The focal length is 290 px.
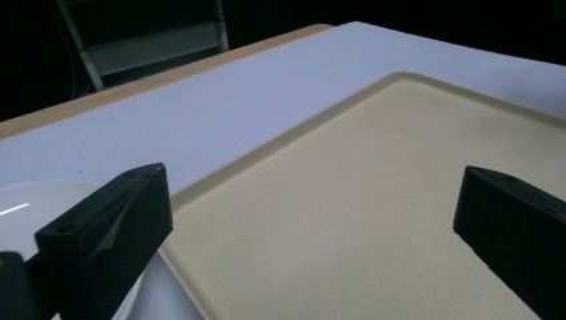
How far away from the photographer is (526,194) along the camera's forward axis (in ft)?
0.237

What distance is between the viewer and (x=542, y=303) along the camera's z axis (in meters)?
0.066

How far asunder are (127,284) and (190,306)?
18.9 cm

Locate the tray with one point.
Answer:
(402,200)

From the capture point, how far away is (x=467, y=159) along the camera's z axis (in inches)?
13.20

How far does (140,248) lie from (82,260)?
1.9 centimetres

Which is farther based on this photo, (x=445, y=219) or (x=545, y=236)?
(x=445, y=219)

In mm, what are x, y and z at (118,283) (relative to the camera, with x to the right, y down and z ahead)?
(-37, 28, 65)

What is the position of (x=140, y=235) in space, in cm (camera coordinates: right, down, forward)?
(-3.6, 1.9, 7.3)

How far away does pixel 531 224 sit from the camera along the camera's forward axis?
2.68 inches

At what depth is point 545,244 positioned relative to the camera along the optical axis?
6.5cm

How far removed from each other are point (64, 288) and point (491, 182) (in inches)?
4.08

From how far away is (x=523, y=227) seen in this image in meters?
0.070

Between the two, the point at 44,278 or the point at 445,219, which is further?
the point at 445,219

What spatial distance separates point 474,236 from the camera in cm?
8.3

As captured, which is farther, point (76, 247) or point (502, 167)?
point (502, 167)

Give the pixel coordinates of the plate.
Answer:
[27,200]

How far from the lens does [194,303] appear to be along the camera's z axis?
0.705ft
